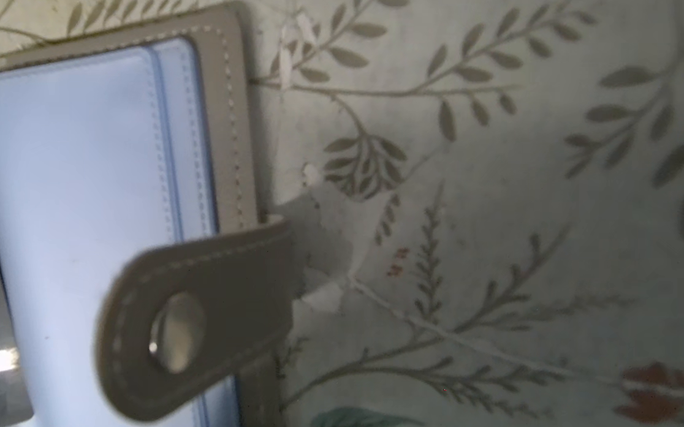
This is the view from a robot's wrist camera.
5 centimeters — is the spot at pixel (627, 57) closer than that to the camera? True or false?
false
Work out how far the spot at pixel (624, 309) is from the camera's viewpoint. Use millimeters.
roughly 97 millimeters
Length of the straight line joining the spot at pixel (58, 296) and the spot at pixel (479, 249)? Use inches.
roughly 3.8 inches
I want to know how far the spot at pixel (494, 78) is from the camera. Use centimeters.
roughly 9.0 centimeters
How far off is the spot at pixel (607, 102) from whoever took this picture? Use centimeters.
roughly 9.1 centimeters
